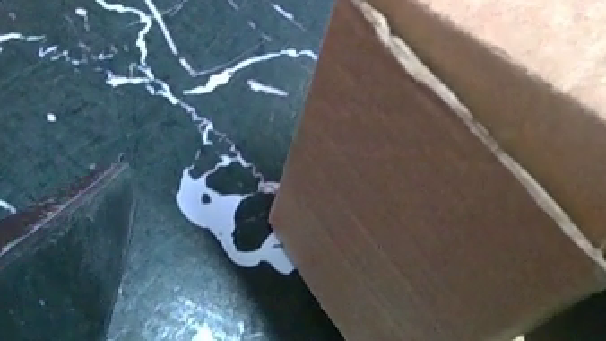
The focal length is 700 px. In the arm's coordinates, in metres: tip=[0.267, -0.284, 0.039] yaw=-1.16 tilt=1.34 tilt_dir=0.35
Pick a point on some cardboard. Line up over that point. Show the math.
Cardboard: at (524, 45)
Spot straight below the gripper: (312, 187)
Error right in the picture ≈ 0.007 m
Error up in the picture ≈ -0.005 m (measured in the arm's xy plane; from this camera angle, the point appears above the landing spot)
Picture right, in the arm's axes = (cos(yaw), sin(yaw)) = (cos(-1.16), sin(-1.16)) = (0.399, -0.917)
Picture up, in the arm's axes = (-sin(yaw), cos(yaw)) = (0.917, 0.399)
Move = error right · picture right + error up · picture up = 0.007 · (0.399, -0.917) + (-0.005) · (0.917, 0.399) = (-0.002, -0.008) m
Goal = tip + move = (0.267, -0.284) + (-0.002, -0.008) = (0.265, -0.292) m
Length of the move = √((-0.002)² + (-0.008)²) = 0.008 m
Already lined up (within 0.02 m)? 0.008 < 0.02, so yes
